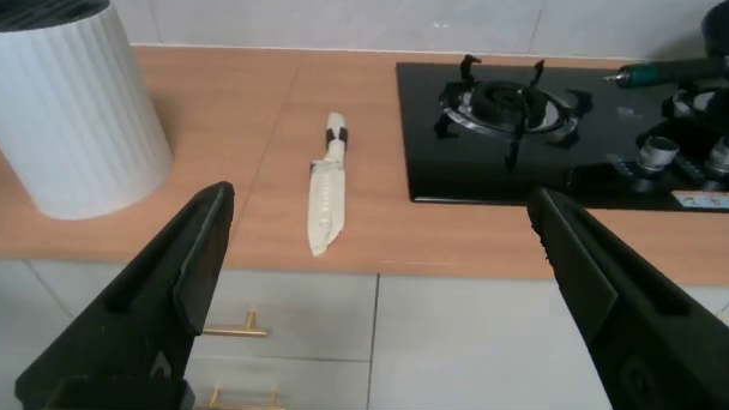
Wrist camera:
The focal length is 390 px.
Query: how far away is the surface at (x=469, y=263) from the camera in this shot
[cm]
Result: Depth: 38.7 cm.
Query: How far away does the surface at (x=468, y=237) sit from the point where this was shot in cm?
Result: It's 40.6 cm away.
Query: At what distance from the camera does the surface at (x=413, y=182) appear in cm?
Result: The camera is 45.9 cm from the surface at (x=413, y=182).
